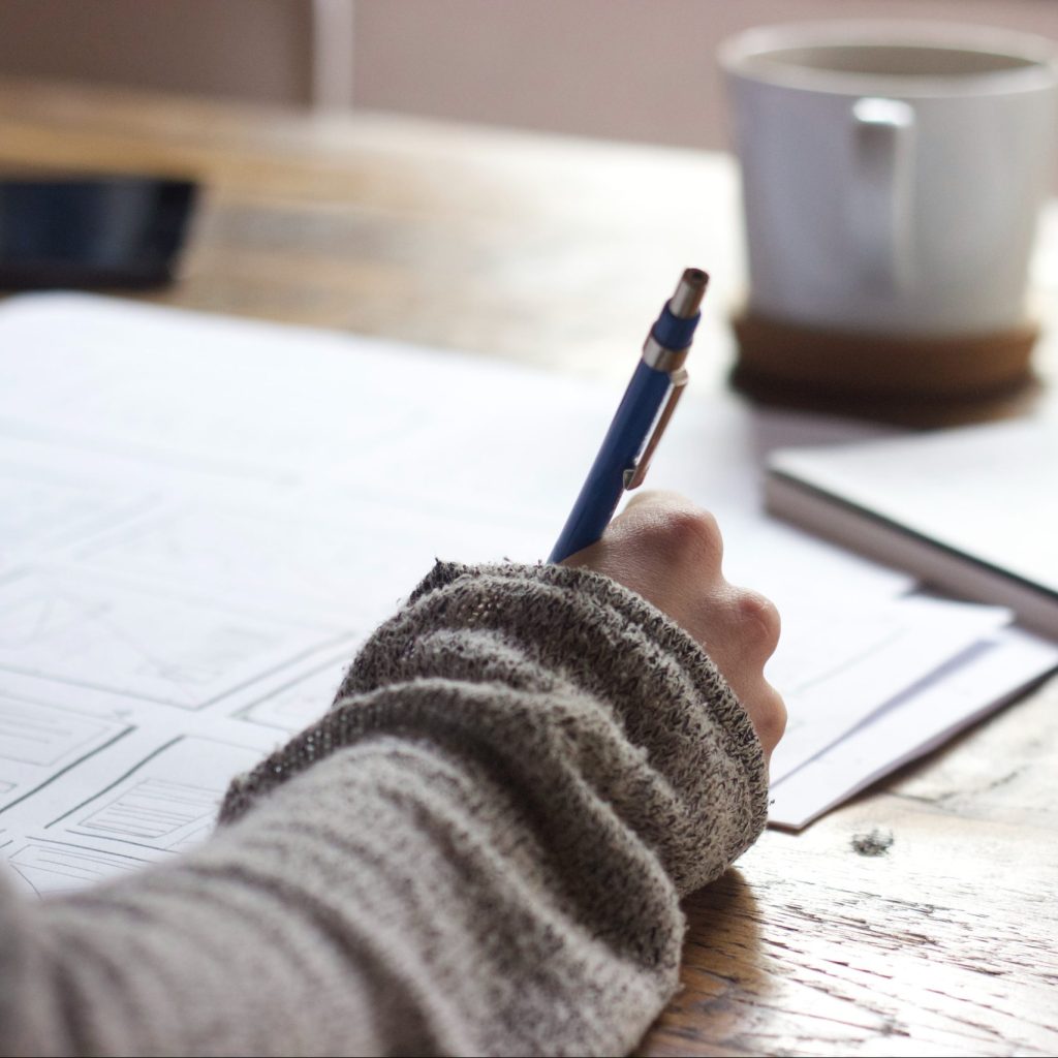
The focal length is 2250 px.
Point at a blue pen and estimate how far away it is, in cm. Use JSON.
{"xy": [635, 417], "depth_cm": 50.8}
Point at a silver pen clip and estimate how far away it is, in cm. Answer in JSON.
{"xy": [658, 431], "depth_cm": 51.3}
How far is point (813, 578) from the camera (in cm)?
66.0
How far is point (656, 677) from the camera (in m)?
0.472
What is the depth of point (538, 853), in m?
0.443
